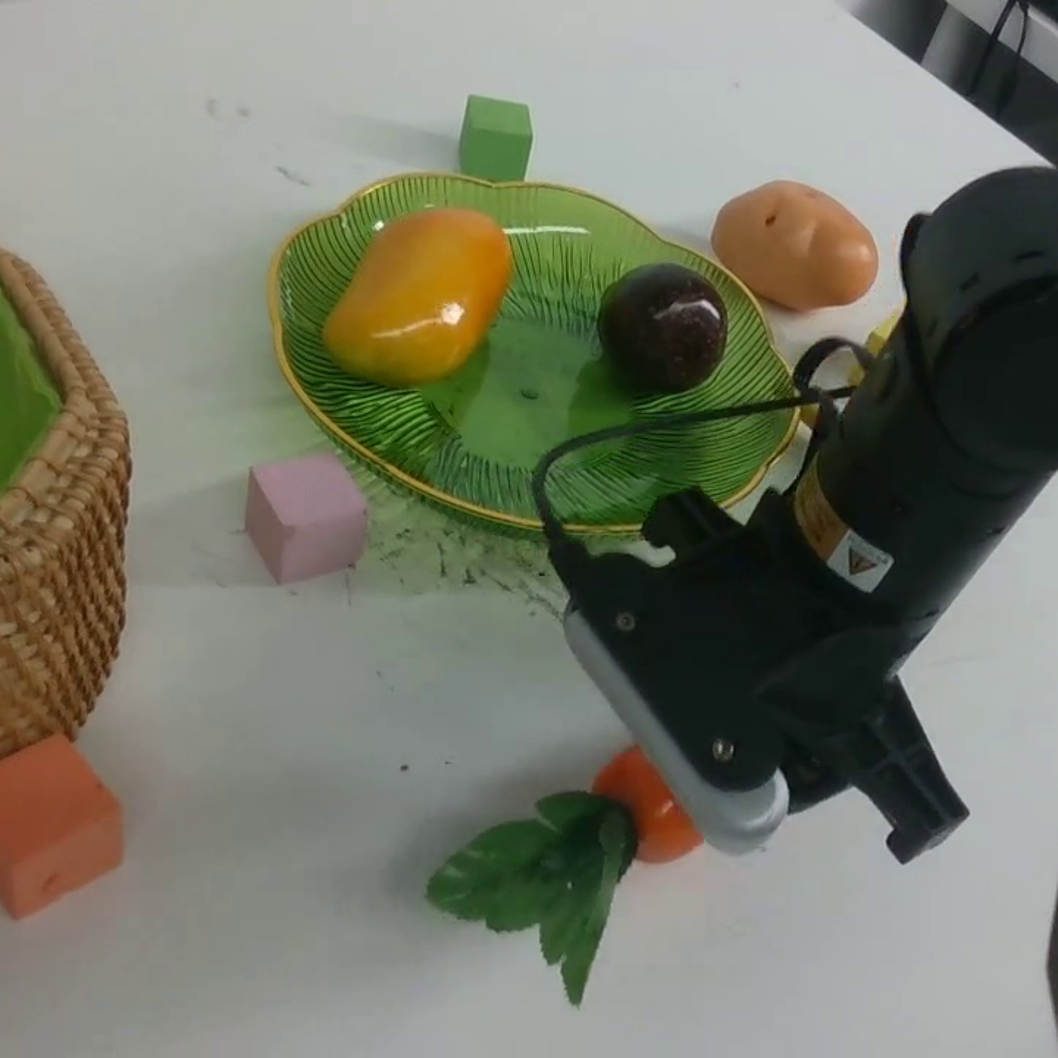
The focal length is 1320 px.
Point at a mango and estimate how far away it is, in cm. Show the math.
Position in the image: (415, 313)
Edges: (360, 262), (486, 332)
Apparent size = √((486 − 360)² + (332 − 262)²) = 144 px
Physical size ≈ 6.3 cm
Distance from the camera = focal length × physical size ÷ apparent size = 1320 × 6.3 ÷ 144 = 57.8 cm
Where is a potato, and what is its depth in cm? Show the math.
Position in the image: (792, 244)
Edges: (743, 194), (851, 302)
Apparent size = √((851 − 743)² + (302 − 194)²) = 153 px
Physical size ≈ 8.3 cm
Distance from the camera = focal length × physical size ÷ apparent size = 1320 × 8.3 ÷ 153 = 71.6 cm
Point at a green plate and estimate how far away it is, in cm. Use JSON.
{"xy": [453, 435], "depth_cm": 59.0}
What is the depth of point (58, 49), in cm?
72.7
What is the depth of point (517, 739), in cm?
51.8
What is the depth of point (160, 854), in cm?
44.4
